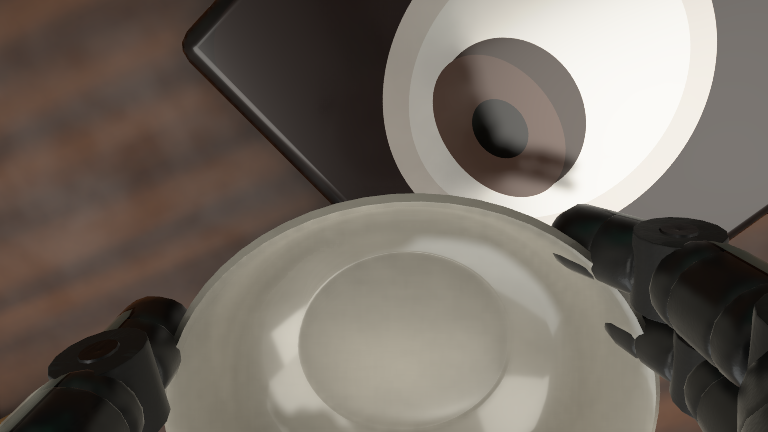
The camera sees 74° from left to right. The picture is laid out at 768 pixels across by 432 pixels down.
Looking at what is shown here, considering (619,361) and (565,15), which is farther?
(565,15)

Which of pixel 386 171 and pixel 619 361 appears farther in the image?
pixel 386 171

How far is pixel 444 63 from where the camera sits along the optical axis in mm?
302

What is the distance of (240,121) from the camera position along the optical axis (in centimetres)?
34.0

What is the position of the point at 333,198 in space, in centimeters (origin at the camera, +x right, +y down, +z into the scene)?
(-3.3, -1.1, 33.1)

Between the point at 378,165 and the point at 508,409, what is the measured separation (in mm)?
191

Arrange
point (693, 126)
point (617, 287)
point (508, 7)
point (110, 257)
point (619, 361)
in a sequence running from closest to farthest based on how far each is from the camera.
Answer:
1. point (617, 287)
2. point (619, 361)
3. point (508, 7)
4. point (693, 126)
5. point (110, 257)

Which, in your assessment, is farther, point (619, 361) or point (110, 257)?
point (110, 257)

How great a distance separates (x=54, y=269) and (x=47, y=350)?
0.234ft

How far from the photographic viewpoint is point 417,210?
131mm

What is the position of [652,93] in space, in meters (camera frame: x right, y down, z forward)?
(0.162, -0.074, 0.310)

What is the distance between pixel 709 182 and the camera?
329 millimetres

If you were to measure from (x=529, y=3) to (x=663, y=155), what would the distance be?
0.128 metres

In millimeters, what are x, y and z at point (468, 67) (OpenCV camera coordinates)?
(50, -88, 303)

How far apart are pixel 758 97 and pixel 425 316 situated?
28.6cm

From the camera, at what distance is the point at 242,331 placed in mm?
144

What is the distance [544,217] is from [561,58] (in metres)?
0.099

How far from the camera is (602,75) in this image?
0.306 meters

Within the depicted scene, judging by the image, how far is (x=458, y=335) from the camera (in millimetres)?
155

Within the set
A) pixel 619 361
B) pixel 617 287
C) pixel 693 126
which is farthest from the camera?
pixel 693 126

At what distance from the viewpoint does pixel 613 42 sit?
0.300m

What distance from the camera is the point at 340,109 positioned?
0.310 meters

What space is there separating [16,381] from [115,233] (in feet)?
0.522
